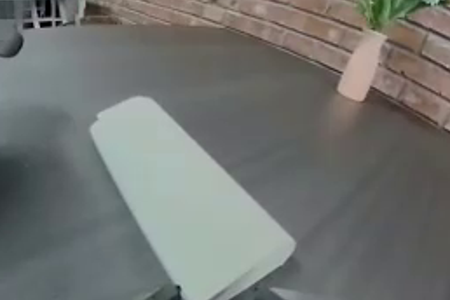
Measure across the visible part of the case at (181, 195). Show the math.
Actual size ≈ 5.8 cm
Opposite edges: (138, 223), (223, 169)
Apparent size = √((223 - 138)² + (223 - 169)²) = 101 px
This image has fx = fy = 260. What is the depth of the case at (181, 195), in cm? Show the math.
Depth = focal length · actual size / apparent size = 260 · 5.8 / 101 = 14.9 cm
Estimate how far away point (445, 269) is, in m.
0.160
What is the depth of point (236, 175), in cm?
20.8
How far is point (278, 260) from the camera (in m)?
0.137
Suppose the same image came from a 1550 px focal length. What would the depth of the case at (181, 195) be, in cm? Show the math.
Depth = focal length · actual size / apparent size = 1550 · 5.8 / 101 = 89.0 cm
